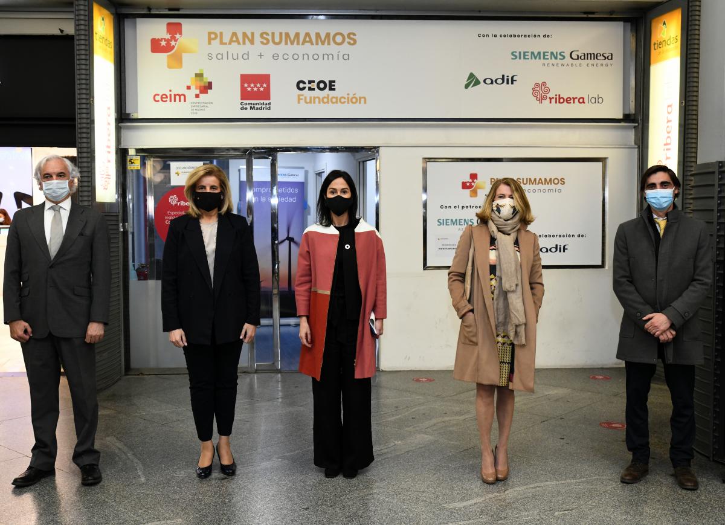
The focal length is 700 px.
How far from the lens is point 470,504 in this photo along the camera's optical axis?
12.2 feet

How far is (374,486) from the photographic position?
13.1 ft

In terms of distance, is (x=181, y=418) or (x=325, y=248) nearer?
(x=325, y=248)

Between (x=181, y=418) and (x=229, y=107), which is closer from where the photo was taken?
(x=181, y=418)

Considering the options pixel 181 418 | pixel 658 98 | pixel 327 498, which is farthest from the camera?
pixel 658 98

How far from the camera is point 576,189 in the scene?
24.1ft

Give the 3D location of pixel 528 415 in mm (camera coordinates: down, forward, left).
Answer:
(1205, 5473, -1302)

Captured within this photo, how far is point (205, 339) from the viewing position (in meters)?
3.98

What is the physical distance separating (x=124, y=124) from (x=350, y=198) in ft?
12.8

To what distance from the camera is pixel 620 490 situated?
12.8 feet

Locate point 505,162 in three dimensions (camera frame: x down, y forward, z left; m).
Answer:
(-1.05, 7.27, -1.50)

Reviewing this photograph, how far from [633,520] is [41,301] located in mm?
3418

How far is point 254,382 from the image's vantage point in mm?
6809

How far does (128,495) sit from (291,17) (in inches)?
196

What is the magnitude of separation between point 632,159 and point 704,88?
1082mm

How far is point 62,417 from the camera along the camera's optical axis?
5.52m

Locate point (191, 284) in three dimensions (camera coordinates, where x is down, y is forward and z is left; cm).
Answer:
(13, 404, 99)

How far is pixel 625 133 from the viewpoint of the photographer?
24.3ft

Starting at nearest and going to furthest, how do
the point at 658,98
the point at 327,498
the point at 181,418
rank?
the point at 327,498 < the point at 181,418 < the point at 658,98

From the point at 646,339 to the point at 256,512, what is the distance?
236cm

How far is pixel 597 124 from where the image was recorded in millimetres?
7336

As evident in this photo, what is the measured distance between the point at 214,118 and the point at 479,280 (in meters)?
4.11

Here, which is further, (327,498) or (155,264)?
(155,264)
